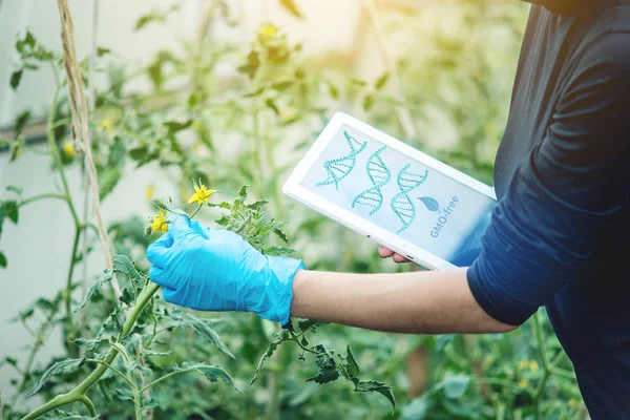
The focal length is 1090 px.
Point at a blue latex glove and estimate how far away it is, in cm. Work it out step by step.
Location: (221, 271)
Endpoints: (147, 250), (292, 294)
Apparent size = √((292 − 147)² + (294 − 250)²) = 152 px
Actual size ≈ 15.7 cm
Distance from the camera = focal length × actual size / apparent size = 1090 × 15.7 / 152 = 112.6 cm
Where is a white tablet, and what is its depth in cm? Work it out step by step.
Location: (394, 193)
Endpoints: (306, 155), (482, 235)
Apparent size = √((482 − 306)² + (235 − 155)²) = 193 px
Actual size ≈ 22.4 cm
Distance from the camera = focal length × actual size / apparent size = 1090 × 22.4 / 193 = 126.5 cm
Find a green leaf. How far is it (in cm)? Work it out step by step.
Location: (208, 372)
Endpoints: (175, 366), (233, 380)
Apparent size = √((233 − 175)² + (380 − 366)²) = 60 px
Actual size ≈ 6.2 cm
Distance from the camera = focal length × actual size / apparent size = 1090 × 6.2 / 60 = 112.6 cm
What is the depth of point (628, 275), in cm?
110.9
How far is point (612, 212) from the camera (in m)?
1.053
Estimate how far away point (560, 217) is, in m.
1.042
